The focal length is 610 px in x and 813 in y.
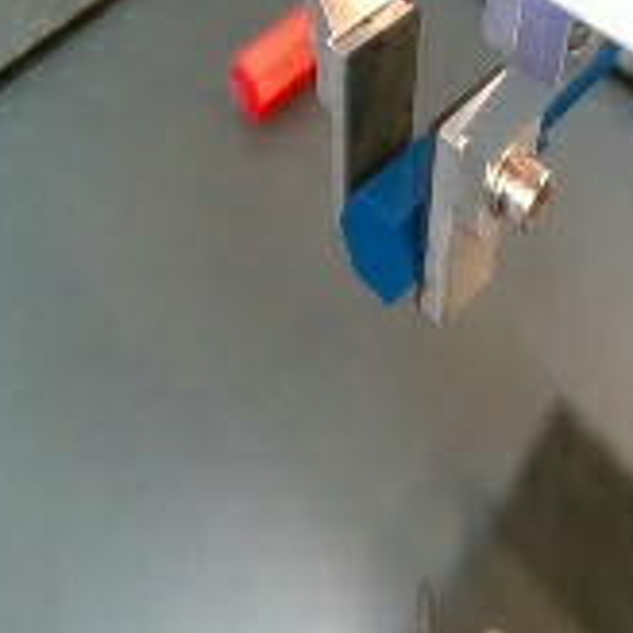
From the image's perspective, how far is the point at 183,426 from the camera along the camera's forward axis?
0.225 meters

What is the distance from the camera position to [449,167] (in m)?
0.118

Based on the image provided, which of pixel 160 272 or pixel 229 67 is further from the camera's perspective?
pixel 229 67

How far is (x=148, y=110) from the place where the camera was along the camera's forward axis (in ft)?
0.970

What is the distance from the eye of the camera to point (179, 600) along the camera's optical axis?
0.199 m

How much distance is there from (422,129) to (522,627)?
169 millimetres

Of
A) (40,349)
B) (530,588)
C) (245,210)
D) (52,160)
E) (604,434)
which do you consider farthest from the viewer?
(52,160)

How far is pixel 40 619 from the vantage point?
0.658 feet

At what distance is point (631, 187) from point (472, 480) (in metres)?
0.128

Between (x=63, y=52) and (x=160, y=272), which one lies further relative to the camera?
(x=63, y=52)

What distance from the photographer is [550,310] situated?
0.232 metres

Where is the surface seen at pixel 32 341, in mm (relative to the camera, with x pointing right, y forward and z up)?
(-111, 247, -8)

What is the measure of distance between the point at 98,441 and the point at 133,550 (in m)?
0.035

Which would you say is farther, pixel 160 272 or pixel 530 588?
pixel 160 272

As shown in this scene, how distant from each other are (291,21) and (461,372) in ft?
0.477

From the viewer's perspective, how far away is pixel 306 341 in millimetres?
235

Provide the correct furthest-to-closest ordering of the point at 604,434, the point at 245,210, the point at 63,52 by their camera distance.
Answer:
the point at 63,52 > the point at 245,210 > the point at 604,434

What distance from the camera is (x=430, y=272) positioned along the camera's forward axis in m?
0.142

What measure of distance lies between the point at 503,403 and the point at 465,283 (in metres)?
0.086

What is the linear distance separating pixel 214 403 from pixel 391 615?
3.43 inches

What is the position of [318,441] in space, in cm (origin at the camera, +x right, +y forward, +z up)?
(0.1, 21.8, -3.4)

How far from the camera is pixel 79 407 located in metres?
0.232

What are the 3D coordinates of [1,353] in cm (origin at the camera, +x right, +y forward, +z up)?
(-12.2, 24.5, -1.1)
